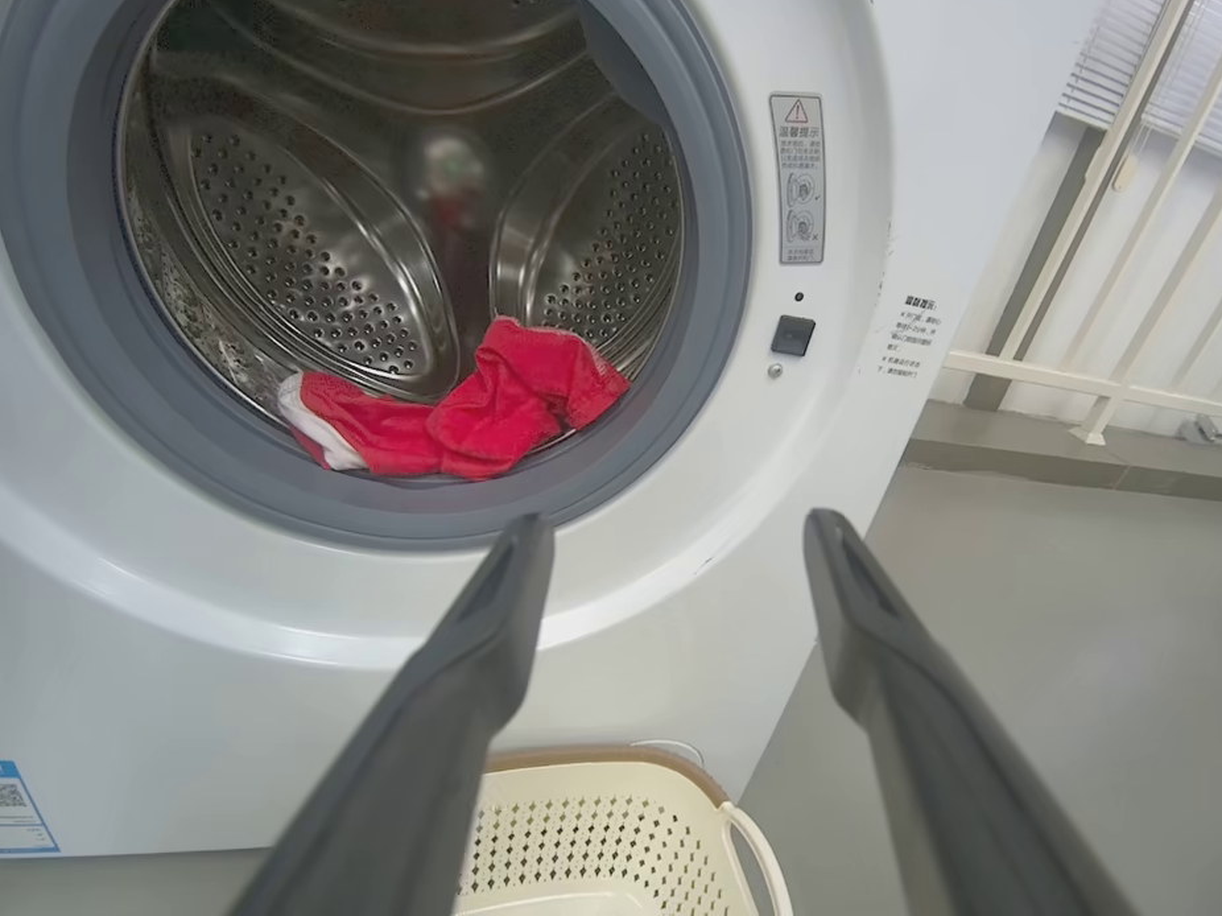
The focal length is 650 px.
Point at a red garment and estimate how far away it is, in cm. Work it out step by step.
Location: (544, 386)
Edge pixels: (308, 451), (610, 364)
Size in the image = √((610 − 308)² + (451 − 364)²) = 314 px
True size ≈ 18.6 cm
Distance from the camera = focal length × true size / size in the image = 650 × 18.6 / 314 = 38.5 cm
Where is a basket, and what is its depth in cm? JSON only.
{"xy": [607, 825], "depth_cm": 48.2}
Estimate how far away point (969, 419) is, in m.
1.449
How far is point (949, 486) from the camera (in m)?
1.273
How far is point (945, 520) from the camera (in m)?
1.146
